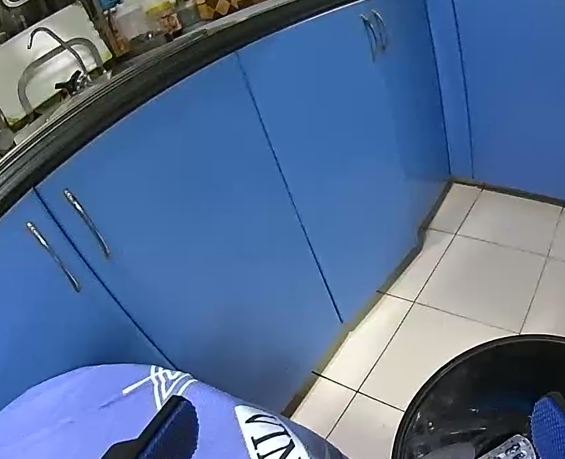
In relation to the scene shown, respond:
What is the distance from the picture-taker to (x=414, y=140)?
1074mm

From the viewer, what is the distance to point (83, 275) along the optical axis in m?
0.499

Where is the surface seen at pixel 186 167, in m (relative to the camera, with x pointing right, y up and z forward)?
(-0.145, 0.094, 0.599)

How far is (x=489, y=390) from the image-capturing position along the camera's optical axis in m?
0.322

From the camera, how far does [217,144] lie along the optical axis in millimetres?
632

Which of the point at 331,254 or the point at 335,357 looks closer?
the point at 331,254

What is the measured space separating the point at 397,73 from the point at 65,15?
84.1 centimetres

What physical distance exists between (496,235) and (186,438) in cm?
121.3

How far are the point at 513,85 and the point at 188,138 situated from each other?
0.918m

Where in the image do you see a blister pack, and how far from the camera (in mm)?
(508,454), 386 mm

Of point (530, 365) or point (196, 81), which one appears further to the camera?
point (196, 81)

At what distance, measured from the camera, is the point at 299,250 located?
0.821 meters

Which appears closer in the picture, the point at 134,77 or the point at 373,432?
the point at 134,77

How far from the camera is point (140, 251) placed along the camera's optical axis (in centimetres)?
56.3

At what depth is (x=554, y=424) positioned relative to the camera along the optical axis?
0.076 meters

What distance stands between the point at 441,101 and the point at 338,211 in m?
0.605

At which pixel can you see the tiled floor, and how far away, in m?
[499,288], 0.957 m

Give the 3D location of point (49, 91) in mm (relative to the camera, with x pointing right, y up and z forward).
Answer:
(-543, 326, 791)

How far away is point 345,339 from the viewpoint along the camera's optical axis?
39.73 inches
